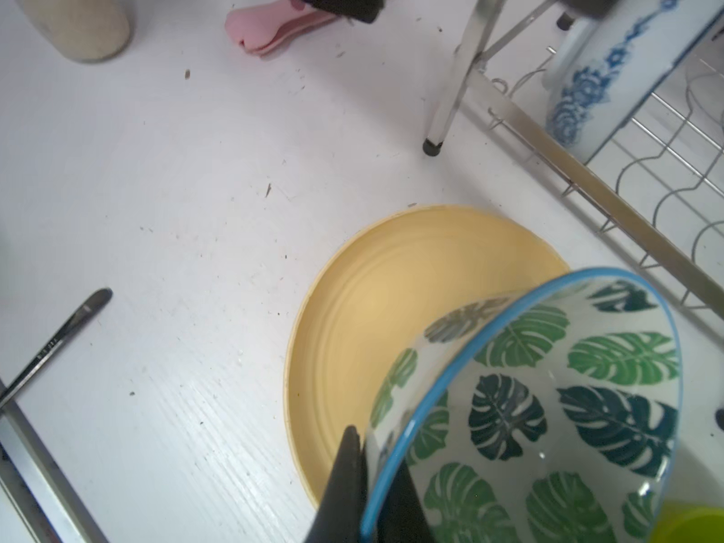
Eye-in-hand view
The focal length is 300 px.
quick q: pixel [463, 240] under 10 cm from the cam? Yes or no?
No.

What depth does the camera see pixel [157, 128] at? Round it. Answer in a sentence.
Pixel [157, 128] sits about 25 cm away.

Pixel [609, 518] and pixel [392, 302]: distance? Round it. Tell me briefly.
approx 14 cm

